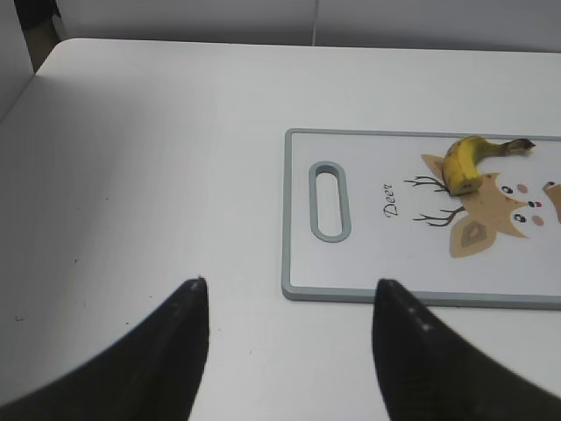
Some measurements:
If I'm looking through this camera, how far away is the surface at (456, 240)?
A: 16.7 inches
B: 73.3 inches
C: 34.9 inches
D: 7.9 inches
A
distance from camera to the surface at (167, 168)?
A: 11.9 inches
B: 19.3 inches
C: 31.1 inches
B
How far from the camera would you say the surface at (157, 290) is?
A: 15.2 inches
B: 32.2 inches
A
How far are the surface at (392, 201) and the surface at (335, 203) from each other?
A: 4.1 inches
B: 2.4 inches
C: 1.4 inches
B
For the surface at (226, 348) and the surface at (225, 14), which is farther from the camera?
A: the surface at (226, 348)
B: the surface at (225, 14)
B
